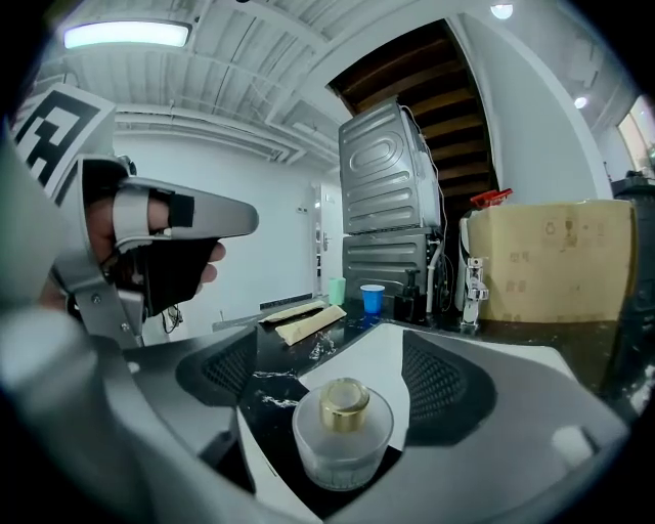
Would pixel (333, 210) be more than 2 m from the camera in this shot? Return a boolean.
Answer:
true
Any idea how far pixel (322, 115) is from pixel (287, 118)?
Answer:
0.45 m
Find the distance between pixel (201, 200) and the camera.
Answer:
0.08 m
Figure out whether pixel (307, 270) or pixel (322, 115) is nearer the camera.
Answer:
pixel (322, 115)
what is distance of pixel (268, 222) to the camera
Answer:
2.06 m
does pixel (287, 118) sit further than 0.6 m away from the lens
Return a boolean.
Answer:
true
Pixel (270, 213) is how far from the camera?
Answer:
2.08 m
